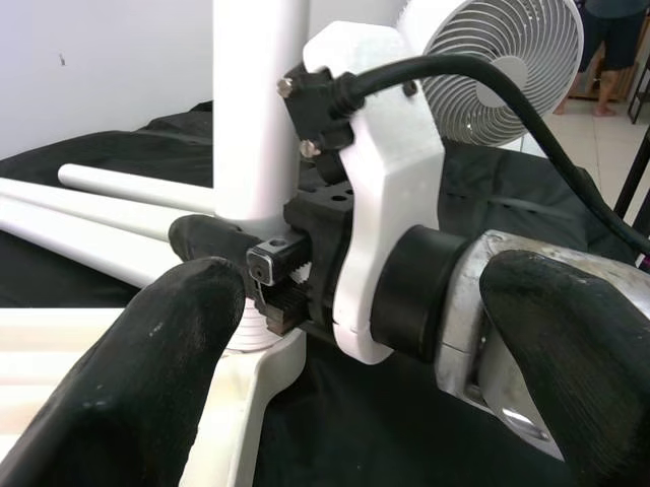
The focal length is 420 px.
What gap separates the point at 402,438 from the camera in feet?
0.642

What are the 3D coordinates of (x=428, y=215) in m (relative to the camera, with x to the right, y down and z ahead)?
(0.036, -0.010, 0.150)

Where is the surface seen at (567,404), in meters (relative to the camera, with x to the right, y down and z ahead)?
(0.041, 0.027, 0.070)

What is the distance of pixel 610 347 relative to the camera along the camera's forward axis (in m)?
0.063

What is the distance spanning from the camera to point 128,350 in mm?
61

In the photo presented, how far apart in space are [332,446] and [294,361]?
4.8 cm

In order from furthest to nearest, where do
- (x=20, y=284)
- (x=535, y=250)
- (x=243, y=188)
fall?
(x=20, y=284) > (x=243, y=188) > (x=535, y=250)

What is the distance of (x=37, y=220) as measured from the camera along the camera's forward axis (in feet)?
1.033

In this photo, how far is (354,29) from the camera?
12.2 cm

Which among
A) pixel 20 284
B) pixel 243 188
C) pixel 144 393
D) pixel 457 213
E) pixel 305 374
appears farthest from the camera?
pixel 457 213

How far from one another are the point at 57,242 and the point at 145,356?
29.0 cm

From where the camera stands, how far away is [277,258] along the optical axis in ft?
0.466

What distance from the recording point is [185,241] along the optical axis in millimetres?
200

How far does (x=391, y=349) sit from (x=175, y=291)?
0.100 meters

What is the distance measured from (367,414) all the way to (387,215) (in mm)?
122

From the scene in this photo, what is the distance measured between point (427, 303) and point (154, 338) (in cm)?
8.3

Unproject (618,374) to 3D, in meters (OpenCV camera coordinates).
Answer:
(0.043, 0.019, 0.060)

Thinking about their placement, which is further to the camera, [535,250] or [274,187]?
[274,187]

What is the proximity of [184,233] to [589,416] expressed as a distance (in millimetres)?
178

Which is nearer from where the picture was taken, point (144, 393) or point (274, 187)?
point (144, 393)

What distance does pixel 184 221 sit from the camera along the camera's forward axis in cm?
20.5

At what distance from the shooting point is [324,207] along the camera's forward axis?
0.471 feet
